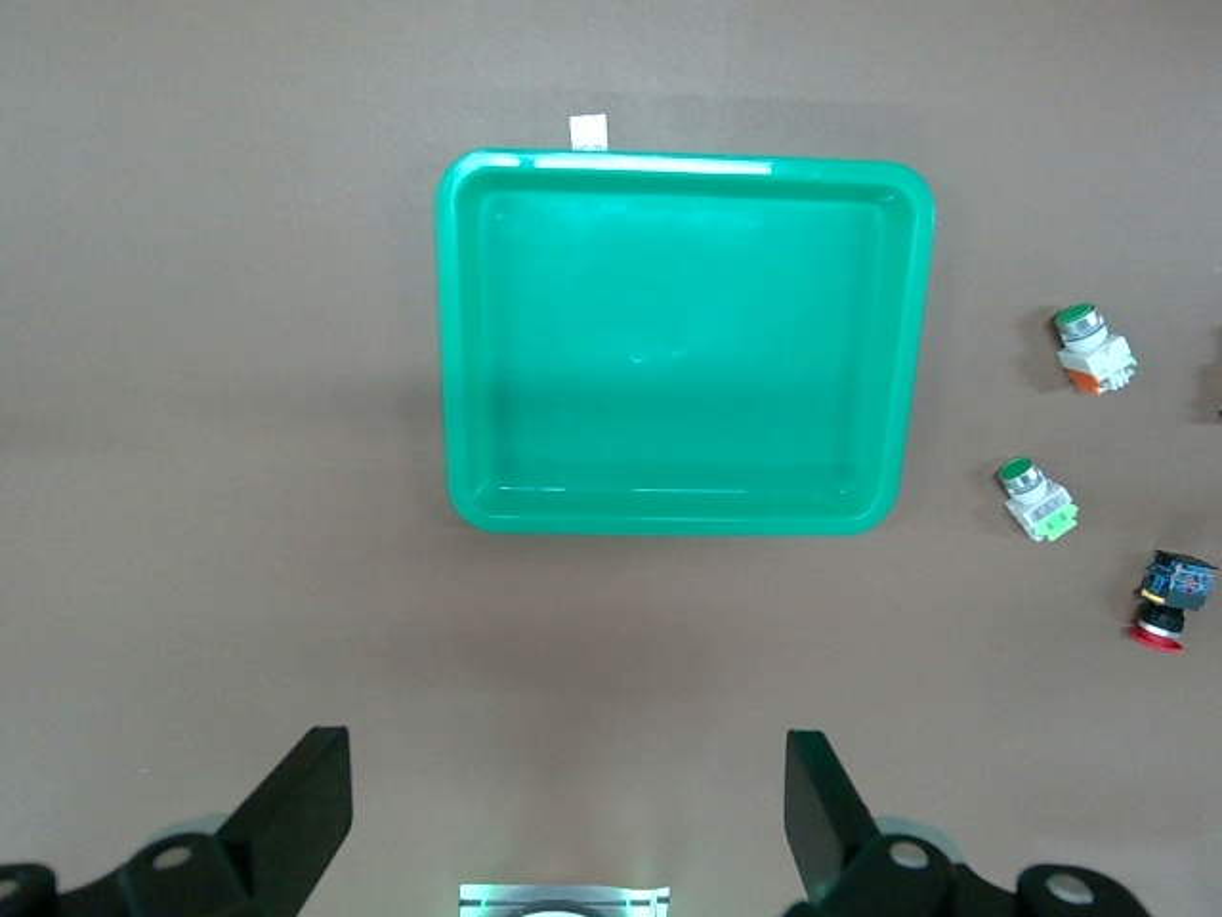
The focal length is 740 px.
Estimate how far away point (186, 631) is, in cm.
59.0
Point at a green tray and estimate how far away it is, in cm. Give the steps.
Location: (690, 344)
Edge pixels: (442, 325), (922, 329)
Span in pixels = √((922 − 442)² + (329 − 325)²) = 480 px
Real span ≈ 33.1 cm
Distance = focal length × real span ÷ span in pixels = 740 × 33.1 ÷ 480 = 51.0 cm
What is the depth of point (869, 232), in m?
0.523
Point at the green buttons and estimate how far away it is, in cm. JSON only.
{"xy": [1039, 501], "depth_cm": 56.3}
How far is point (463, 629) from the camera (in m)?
0.600
